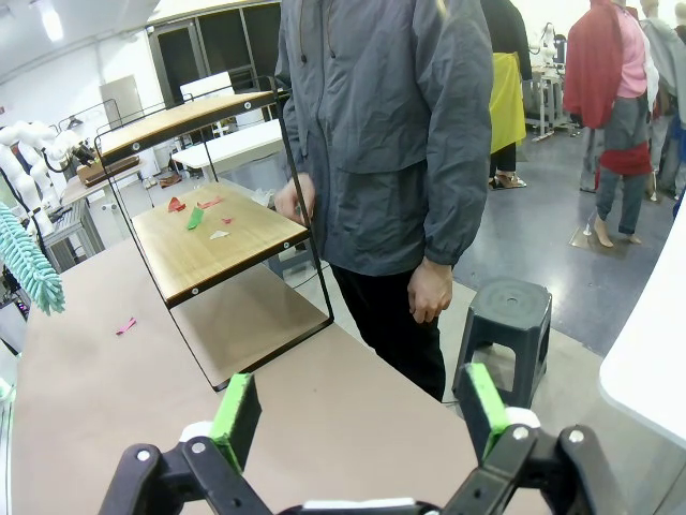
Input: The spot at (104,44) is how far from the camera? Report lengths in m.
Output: About 4.36 meters.
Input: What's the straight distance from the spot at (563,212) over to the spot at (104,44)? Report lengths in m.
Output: About 6.28 meters apart.
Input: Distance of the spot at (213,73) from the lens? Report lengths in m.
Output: It's about 6.08 meters away.
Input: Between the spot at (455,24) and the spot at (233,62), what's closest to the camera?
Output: The spot at (455,24) is closest.
